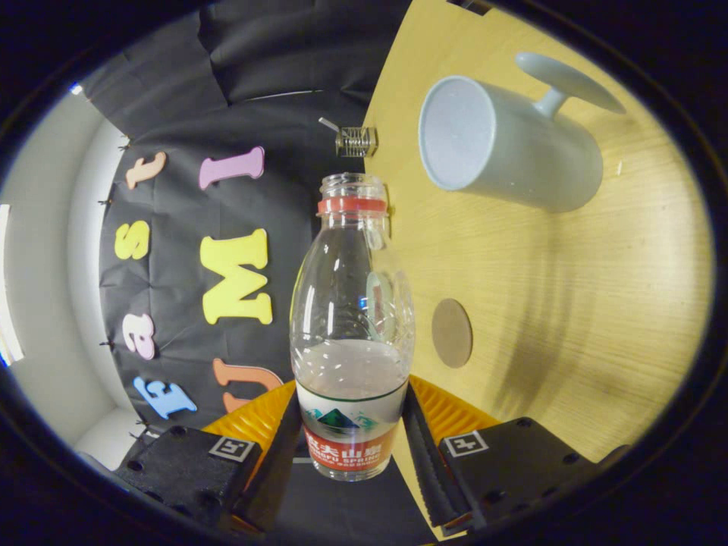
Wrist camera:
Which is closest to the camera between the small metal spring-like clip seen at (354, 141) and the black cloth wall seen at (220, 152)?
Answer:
It looks like the small metal spring-like clip is nearer.
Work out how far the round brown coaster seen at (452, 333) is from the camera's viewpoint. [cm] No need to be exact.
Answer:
32cm or so.
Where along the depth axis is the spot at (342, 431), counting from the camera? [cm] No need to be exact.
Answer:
It's about 9cm away.
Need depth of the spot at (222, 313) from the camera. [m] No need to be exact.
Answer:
Roughly 0.78m.
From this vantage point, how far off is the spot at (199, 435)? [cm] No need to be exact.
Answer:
6cm or so.
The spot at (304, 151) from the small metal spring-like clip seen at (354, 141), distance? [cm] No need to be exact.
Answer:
Around 35cm.
